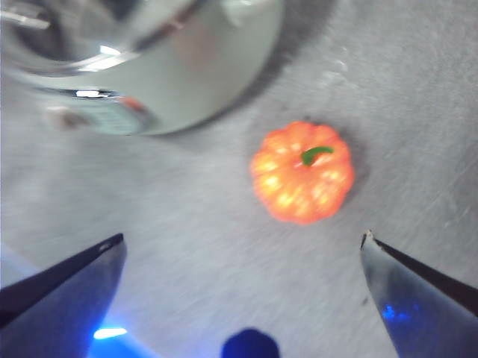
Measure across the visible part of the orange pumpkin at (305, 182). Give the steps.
True size ≈ 7.8 cm
Opposite edges: (287, 126), (317, 218)
Size in pixels = √((317 − 287)² + (218 − 126)²) = 97 px
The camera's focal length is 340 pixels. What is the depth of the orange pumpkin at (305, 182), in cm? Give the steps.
Depth = focal length × true size ÷ size in pixels = 340 × 7.8 ÷ 97 = 27.3 cm
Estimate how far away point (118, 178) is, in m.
0.35
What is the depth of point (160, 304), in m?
0.08
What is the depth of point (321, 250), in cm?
29.0
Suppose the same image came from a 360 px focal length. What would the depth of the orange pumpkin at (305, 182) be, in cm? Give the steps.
Depth = focal length × true size ÷ size in pixels = 360 × 7.8 ÷ 97 = 28.9 cm
